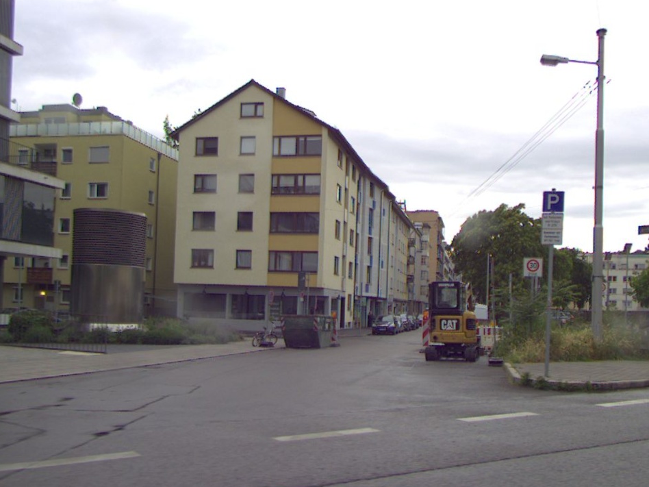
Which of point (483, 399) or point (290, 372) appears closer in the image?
point (483, 399)

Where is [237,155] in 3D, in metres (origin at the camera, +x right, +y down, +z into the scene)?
(-6.58, -6.32, 51.21)

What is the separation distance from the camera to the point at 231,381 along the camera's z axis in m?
12.5

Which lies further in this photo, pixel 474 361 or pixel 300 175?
pixel 300 175

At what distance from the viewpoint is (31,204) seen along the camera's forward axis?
34.9m

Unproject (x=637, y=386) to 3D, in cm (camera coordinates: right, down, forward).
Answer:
(572, 252, 1231)

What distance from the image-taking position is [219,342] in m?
25.5

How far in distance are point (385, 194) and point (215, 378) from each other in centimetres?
6307

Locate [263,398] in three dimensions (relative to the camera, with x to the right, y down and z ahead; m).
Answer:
(-0.95, 2.29, 10.20)

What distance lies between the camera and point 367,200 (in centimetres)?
6616

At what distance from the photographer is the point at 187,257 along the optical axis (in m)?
51.5

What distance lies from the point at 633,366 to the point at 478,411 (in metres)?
7.27

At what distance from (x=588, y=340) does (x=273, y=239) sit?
32188 millimetres

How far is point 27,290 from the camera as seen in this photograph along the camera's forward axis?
2172 inches

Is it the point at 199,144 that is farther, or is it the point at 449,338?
the point at 199,144

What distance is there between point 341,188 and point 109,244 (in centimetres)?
3029

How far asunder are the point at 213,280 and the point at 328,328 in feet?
68.5

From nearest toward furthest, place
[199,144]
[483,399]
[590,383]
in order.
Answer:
[483,399] < [590,383] < [199,144]

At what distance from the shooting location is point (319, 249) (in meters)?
49.3

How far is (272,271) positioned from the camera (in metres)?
50.0

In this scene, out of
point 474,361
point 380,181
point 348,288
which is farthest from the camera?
point 380,181

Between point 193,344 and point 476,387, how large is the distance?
1419 cm

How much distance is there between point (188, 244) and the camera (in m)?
51.6
